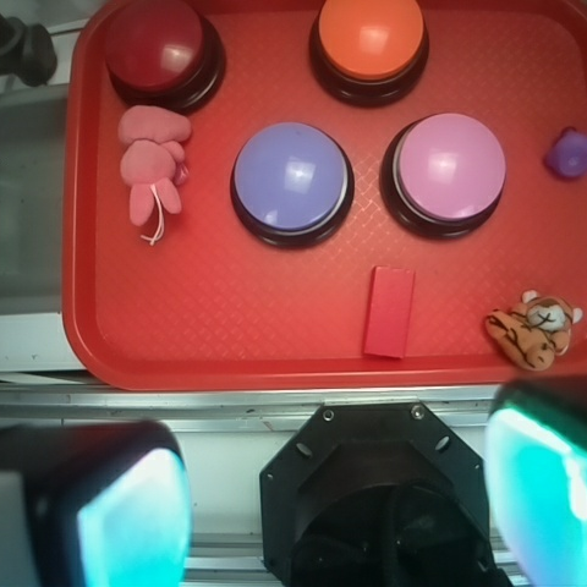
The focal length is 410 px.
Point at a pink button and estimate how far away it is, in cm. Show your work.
Position in the image: (449, 168)
Endpoints: (395, 166), (505, 166)
Size in pixels = 505 − 395 = 110 px
Physical size ≈ 7.4 cm
Distance = focal length × physical size / size in pixels = 410 × 7.4 / 110 = 27.6 cm
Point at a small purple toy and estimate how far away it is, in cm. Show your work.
Position in the image: (572, 152)
Endpoints: (561, 178), (583, 133)
Size in pixels = √((583 − 561)² + (178 − 133)²) = 50 px
Physical size ≈ 3.3 cm
Distance = focal length × physical size / size in pixels = 410 × 3.3 / 50 = 27.1 cm
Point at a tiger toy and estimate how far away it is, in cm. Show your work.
Position in the image: (533, 329)
Endpoints: (505, 353), (562, 301)
Size in pixels = √((562 − 505)² + (353 − 301)²) = 77 px
Physical size ≈ 5.2 cm
Distance = focal length × physical size / size in pixels = 410 × 5.2 / 77 = 27.7 cm
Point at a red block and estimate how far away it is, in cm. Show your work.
Position in the image: (390, 311)
Endpoints: (383, 356), (394, 268)
Size in pixels = √((394 − 383)² + (356 − 268)²) = 89 px
Physical size ≈ 6.1 cm
Distance = focal length × physical size / size in pixels = 410 × 6.1 / 89 = 28.1 cm
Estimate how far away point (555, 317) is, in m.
0.262
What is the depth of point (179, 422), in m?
0.282
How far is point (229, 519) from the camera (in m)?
0.281
